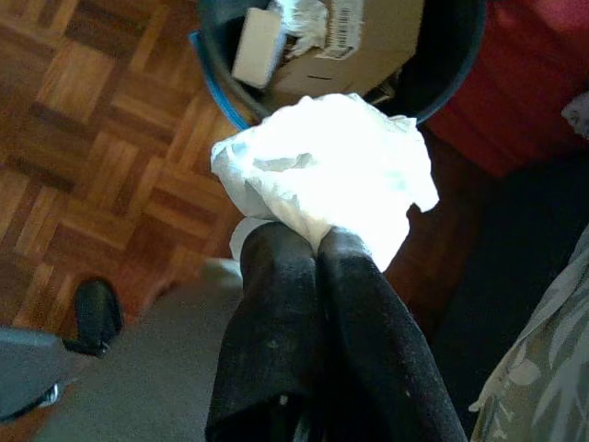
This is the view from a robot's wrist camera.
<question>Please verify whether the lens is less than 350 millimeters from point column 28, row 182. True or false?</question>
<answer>False.</answer>
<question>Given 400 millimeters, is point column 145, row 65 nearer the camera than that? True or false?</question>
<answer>False.</answer>
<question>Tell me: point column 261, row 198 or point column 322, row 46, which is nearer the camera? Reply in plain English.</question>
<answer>That would be point column 261, row 198.</answer>
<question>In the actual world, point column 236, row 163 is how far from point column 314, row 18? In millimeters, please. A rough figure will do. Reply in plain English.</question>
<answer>524 millimeters</answer>
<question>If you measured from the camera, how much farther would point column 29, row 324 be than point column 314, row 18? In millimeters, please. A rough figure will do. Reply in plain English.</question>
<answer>Roughly 96 millimeters.</answer>
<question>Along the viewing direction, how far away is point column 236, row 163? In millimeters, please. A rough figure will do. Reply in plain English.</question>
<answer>95 millimeters from the camera.</answer>
